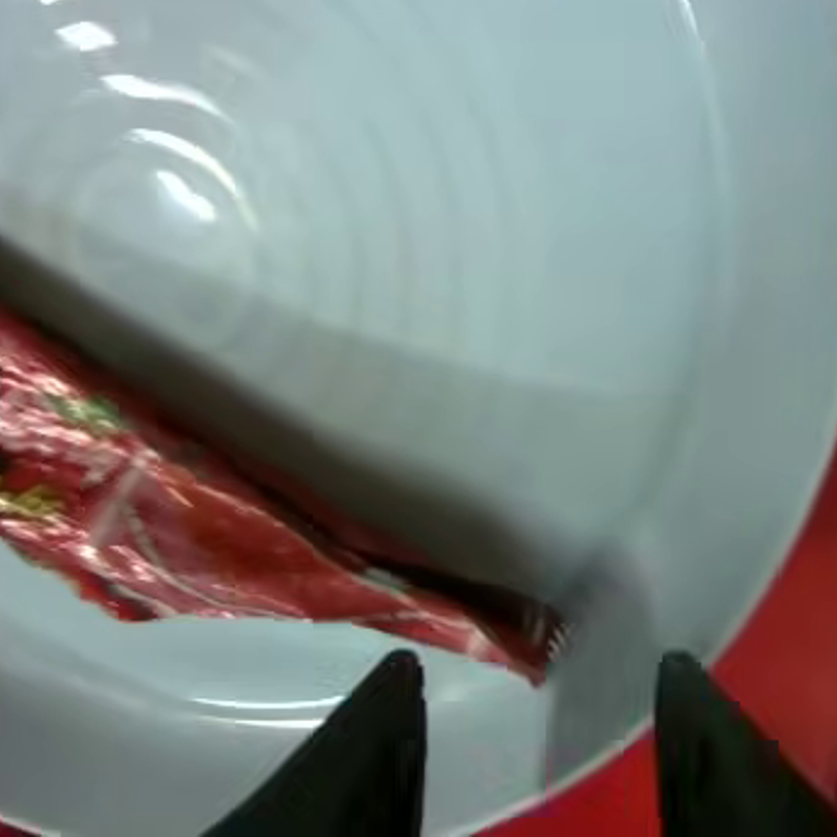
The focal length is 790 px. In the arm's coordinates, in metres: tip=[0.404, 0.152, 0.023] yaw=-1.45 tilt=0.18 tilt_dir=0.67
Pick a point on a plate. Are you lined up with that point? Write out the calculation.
Plate: at (452, 192)
Spot straight below the gripper: (551, 600)
Gap right in the image ≈ -0.013 m
Gap up in the image ≈ 0.057 m
Image right, in the arm's axes = (cos(yaw), sin(yaw)) = (cos(-1.45), sin(-1.45)) = (0.121, -0.993)
Image up, in the arm's axes = (-sin(yaw), cos(yaw)) = (0.993, 0.121)
Move = gap right × image right + gap up × image up = -0.013 × (0.121, -0.993) + 0.057 × (0.993, 0.121) = (0.055, 0.020) m
New position = tip + move = (0.404, 0.152) + (0.055, 0.020) = (0.459, 0.172) m
Distance to move = √(0.055² + 0.020²) = 0.059 m
Lined up (within 0.02 m)? 0.059 ≥ 0.02, so no
